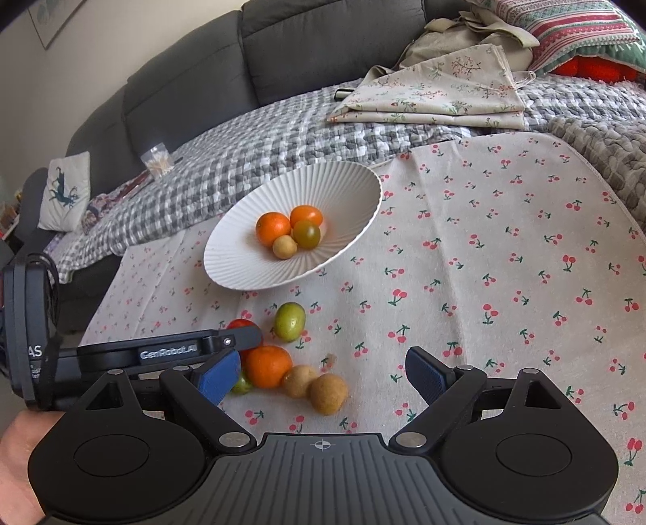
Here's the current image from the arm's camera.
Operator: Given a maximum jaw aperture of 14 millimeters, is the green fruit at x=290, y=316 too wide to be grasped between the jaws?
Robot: Yep
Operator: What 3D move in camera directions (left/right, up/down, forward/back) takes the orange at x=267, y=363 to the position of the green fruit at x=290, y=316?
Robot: Right 14 millimeters; up 32 millimeters; forward 34 millimeters
